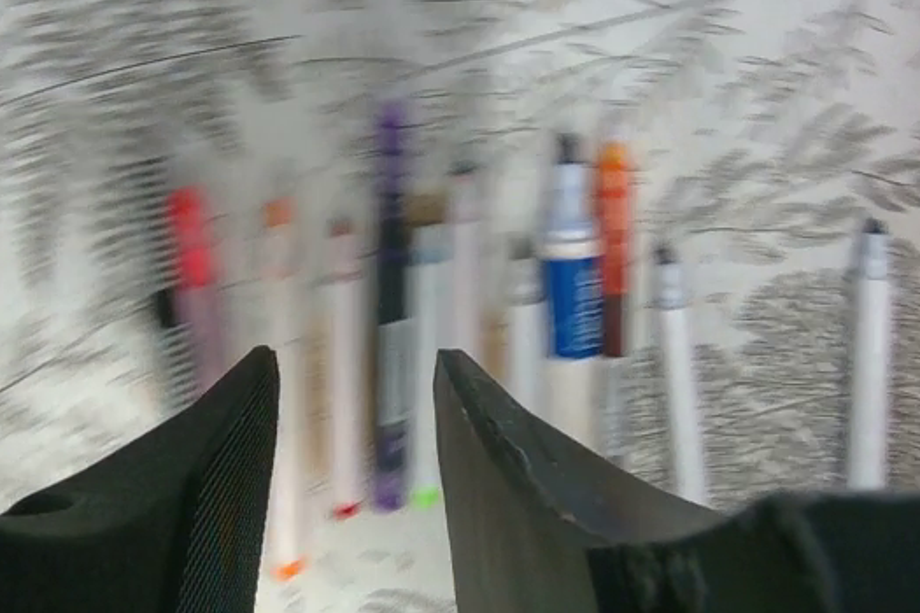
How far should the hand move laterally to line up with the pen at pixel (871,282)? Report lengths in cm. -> 14.2 cm right.
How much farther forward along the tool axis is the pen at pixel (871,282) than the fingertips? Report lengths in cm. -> 5.0 cm.
